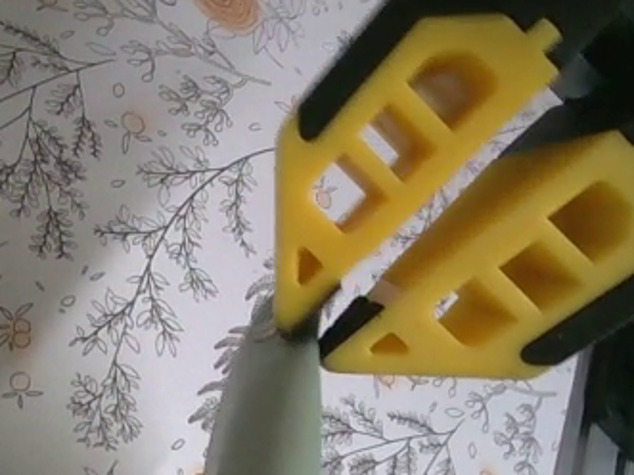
[request] Please compare the spot at pixel (200, 83) and the spot at pixel (468, 152) and say which is nearer to the camera.
[reply] The spot at pixel (468, 152).
[request] Please compare the spot at pixel (16, 135) and the spot at pixel (4, 334) and say which is nearer to the camera.
[reply] The spot at pixel (4, 334).
[request] More than 7 centimetres between the camera and the spot at pixel (368, 190)?
[reply] Yes.
[request] What depth does the camera see the spot at pixel (600, 14) at?
[reply] 11.5 centimetres.
[request] Is the spot at pixel (405, 211) less than 20 centimetres out from the lens?
[reply] Yes.
